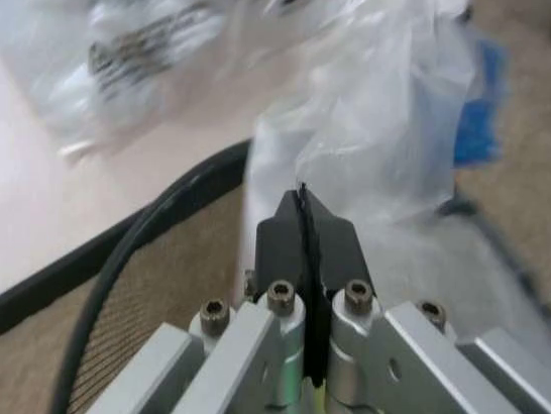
Which one is closer to the lens, the spot at pixel [119, 49] or the spot at pixel [142, 286], in this image? Use a full sentence.
Of the spot at pixel [119, 49] and the spot at pixel [142, 286], nearest the camera position is the spot at pixel [119, 49].
Which one is closer to the lens, the spot at pixel [231, 69] or the spot at pixel [115, 37], in this image? Use a full sentence.
Of the spot at pixel [231, 69] and the spot at pixel [115, 37], nearest the camera position is the spot at pixel [115, 37].
Which one is closer to the lens, the spot at pixel [58, 204] or the spot at pixel [186, 26], in this image? Use a full sentence.
Of the spot at pixel [58, 204] and the spot at pixel [186, 26], nearest the camera position is the spot at pixel [186, 26].
